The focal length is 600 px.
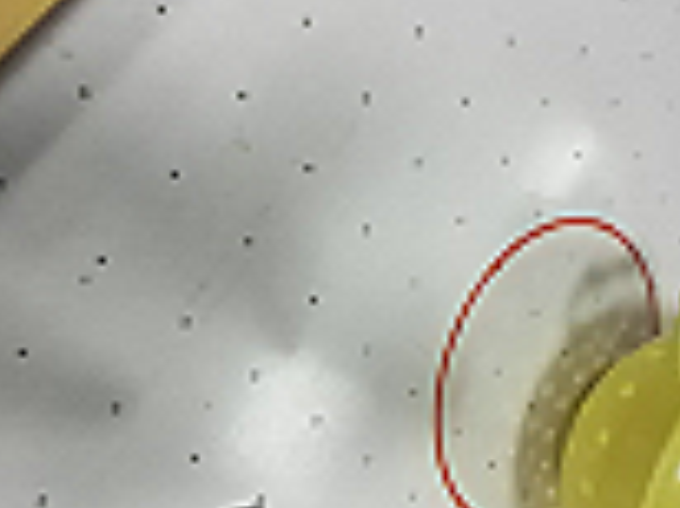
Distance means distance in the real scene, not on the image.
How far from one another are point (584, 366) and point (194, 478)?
0.521ft

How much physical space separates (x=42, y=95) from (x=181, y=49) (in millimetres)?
32

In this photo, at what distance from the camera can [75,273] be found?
0.14 meters

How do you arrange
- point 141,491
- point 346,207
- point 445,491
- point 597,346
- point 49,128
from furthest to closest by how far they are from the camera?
1. point 597,346
2. point 445,491
3. point 346,207
4. point 141,491
5. point 49,128

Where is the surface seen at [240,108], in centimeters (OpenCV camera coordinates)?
(-2.5, -3.6, 15.0)

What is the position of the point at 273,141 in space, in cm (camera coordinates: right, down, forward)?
(-1.7, -2.9, 15.6)

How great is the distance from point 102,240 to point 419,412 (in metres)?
0.11

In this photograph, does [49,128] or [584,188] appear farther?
[584,188]

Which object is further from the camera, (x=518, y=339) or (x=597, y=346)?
(x=597, y=346)

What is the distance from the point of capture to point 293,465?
6.76 inches

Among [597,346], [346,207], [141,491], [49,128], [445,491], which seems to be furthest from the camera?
[597,346]

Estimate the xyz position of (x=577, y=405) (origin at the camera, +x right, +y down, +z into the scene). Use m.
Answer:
(0.095, 0.061, 0.238)

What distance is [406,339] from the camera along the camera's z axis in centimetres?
18.7

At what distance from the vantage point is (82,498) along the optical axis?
14.2 cm

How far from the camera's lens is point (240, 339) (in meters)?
0.16

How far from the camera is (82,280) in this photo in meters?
0.14

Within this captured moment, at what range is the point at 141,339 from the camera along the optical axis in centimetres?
14.5

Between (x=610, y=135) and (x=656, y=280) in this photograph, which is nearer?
(x=610, y=135)

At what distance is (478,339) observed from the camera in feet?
0.67

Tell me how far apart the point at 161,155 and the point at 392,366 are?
94 mm

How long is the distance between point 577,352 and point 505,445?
48mm

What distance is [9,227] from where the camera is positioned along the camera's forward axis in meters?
0.13

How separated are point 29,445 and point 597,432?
16.7cm
